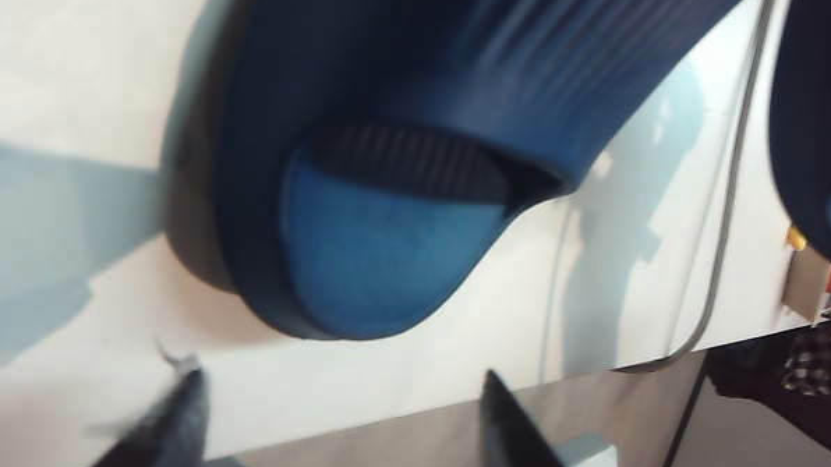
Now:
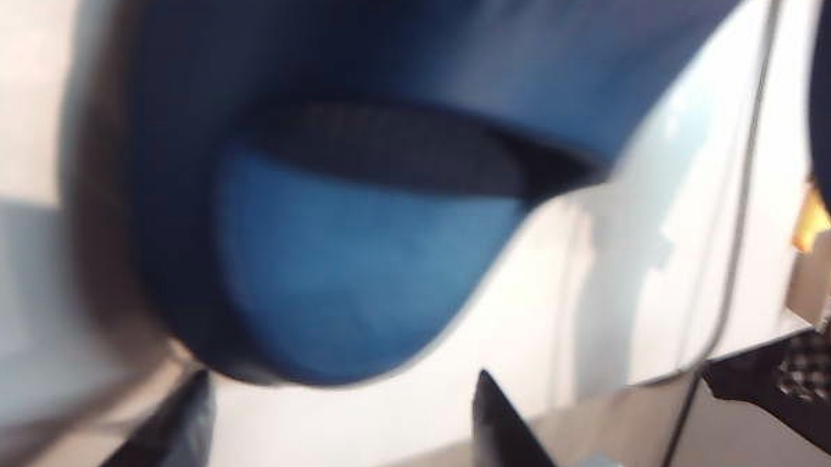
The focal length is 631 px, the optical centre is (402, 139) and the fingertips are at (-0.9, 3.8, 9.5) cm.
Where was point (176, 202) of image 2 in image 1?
[255, 191]
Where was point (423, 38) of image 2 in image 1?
[435, 80]
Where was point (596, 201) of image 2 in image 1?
[584, 199]
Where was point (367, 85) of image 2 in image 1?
[392, 112]
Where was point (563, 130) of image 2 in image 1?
[538, 151]
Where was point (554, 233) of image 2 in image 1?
[546, 225]
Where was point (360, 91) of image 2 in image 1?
[387, 116]
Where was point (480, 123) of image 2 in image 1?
[472, 143]
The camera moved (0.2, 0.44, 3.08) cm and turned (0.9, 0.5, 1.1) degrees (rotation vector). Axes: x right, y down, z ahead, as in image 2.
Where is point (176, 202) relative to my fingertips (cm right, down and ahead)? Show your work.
Match in image 1: (255, 191)
Lens distortion: small
With the camera's turn undone = (255, 191) rotated by (-0.9, -0.5, -1.1) degrees = (250, 204)
Shift in x = 250 − 176 = 74 px
Pixels from centre = 250 − 402 = -152 px
Depth = (focal length × move right − pixels from centre × move ahead) ÷ shift = (631 × 0.2 − (-152) × 3.08) ÷ 74 = (126.2 − (-468.16)) ÷ 74 = 594.36 ÷ 74 = 8.0 cm
Right of the camera = (x − centre x) × depth ÷ focal length = (176 − 402) × 8.0 ÷ 631 = -2.9 cm
Down from the camera = (y − centre y) × depth ÷ focal length = (202 − 139) × 8.0 ÷ 631 = 0.8 cm
Offset = (right, down, depth) − fingertips = (-2.9, 0.8, 8.0) − (-0.9, 3.8, 9.5) = (-2.0, -3.0, -1.5) cm
Between the fingers? no
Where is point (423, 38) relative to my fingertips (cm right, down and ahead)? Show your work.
Match in image 1: (435, 80)
Lens distortion: small
With the camera's turn undone = (435, 80) rotated by (-0.9, -0.5, -1.1) degrees = (428, 89)
Shift in y = 89 − 38 = 51 px
Pixels from centre = 89 − 139 = -50 px
Depth = (focal length × move down − pixels from centre × move ahead) ÷ shift = (631 × 0.44 − (-50) × 3.08) ÷ 51 = (277.64 − (-154)) ÷ 51 = 431.64 ÷ 51 = 8.5 cm
Right of the camera = (x − centre x) × depth ÷ focal length = (423 − 402) × 8.5 ÷ 631 = 0.3 cm
Down from the camera = (y − centre y) × depth ÷ focal length = (38 − 139) × 8.5 ÷ 631 = -1.4 cm
Offset = (right, down, depth) − fingertips = (0.3, -1.4, 8.5) − (-0.9, 3.8, 9.5) = (1.2, -5.2, -1.0) cm
Between the fingers? no
